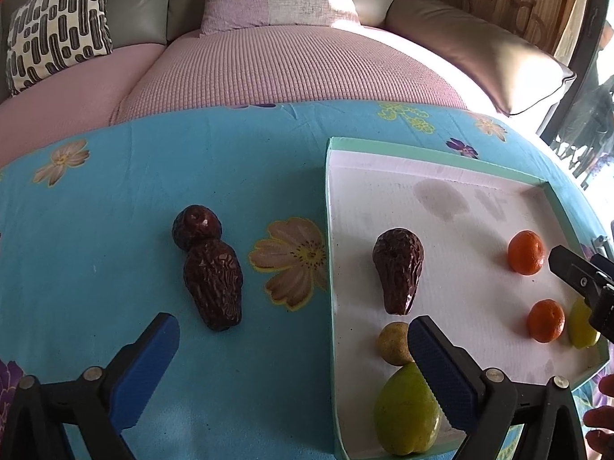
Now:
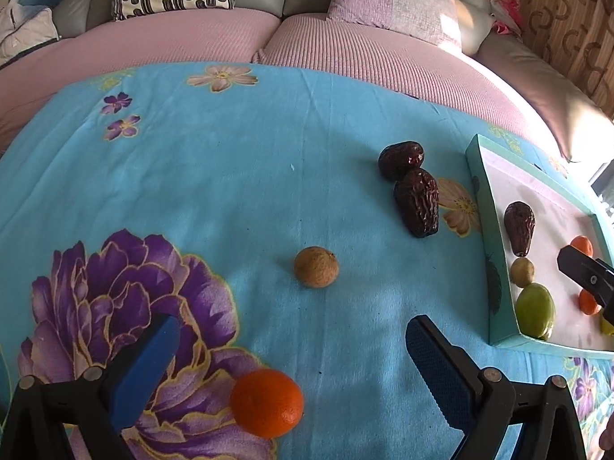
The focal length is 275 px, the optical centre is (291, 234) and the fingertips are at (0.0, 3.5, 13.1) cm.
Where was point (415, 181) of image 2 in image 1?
[194, 264]
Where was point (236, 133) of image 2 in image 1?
[55, 237]
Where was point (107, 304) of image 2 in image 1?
[0, 419]
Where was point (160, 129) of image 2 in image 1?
[10, 246]
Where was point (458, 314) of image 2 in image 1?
[274, 428]
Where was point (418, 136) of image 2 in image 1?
[251, 167]
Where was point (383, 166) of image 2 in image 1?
[177, 242]
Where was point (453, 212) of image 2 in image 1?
[286, 272]
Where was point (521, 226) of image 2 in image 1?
[393, 272]
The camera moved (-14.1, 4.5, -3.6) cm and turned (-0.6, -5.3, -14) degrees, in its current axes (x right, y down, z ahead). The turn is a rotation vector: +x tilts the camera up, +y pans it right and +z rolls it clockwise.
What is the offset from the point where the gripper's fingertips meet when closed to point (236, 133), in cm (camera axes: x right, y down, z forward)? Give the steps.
In image 1: (55, 237)
Lens distortion: too large to triangulate
Depth by eye ≈ 23.6 cm
Right of the camera ≈ -5.0 cm
Down from the camera ≈ -9.3 cm
From the fingertips = (right, down, depth) − fingertips = (-5.0, -9.3, 23.6) − (0.0, 3.5, 13.1) = (-5.0, -12.8, 10.5) cm
Between the fingers? no
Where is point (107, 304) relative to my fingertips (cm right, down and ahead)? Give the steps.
In image 1: (0, 419)
Lens distortion: too large to triangulate
Depth by eye ≈ 13.8 cm
Right of the camera ≈ -11.3 cm
Down from the camera ≈ 4.3 cm
From the fingertips = (right, down, depth) − fingertips = (-11.3, 4.3, 13.8) − (0.0, 3.5, 13.1) = (-11.3, 0.8, 0.7) cm
Between the fingers? no
